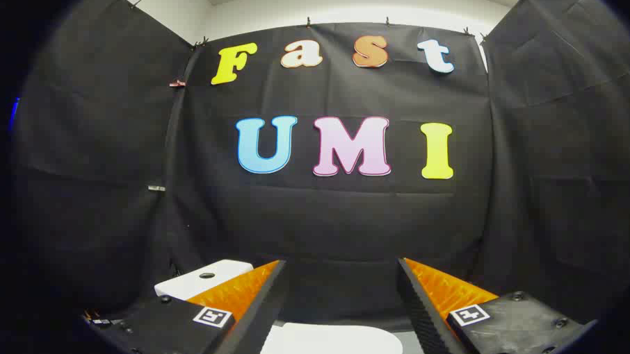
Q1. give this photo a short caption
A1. gripper facing a black curtain with colorful letters

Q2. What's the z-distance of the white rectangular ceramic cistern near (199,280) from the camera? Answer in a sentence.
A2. By my estimate, the white rectangular ceramic cistern near (199,280) is 0.53 metres from the camera.

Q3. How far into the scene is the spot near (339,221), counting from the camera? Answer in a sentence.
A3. The estimated depth of the spot near (339,221) from the camera is 1.01 metres.

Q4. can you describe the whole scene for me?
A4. a two-fingered gripper with orange and black fingers reaches in from the bottom, in front of a backdrop of black fabric. colorful letters on the fabric spell out "fast umi". some smooth white objects sit low in the view, one of them with a dark-looking round spot on top.

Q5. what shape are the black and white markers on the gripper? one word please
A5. square

